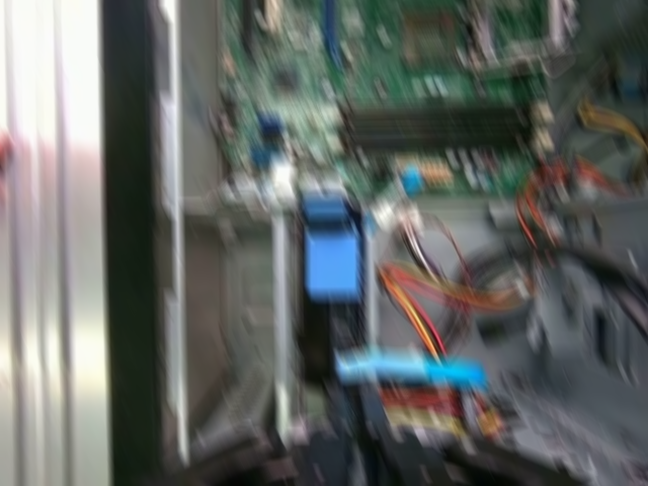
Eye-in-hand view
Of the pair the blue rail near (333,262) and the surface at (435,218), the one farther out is the surface at (435,218).
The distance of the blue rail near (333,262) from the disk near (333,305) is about 1.8cm.
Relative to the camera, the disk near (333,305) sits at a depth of 16.8cm.
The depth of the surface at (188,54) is 23.8cm.
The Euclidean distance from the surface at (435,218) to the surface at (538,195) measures 7.8cm.
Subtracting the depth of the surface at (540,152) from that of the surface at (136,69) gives -15.6cm.
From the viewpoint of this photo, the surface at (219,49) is 30.3cm away.
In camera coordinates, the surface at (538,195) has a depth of 30.4cm.
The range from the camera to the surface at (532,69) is 29.8cm.
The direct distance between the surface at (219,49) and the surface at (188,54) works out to 7.3cm.
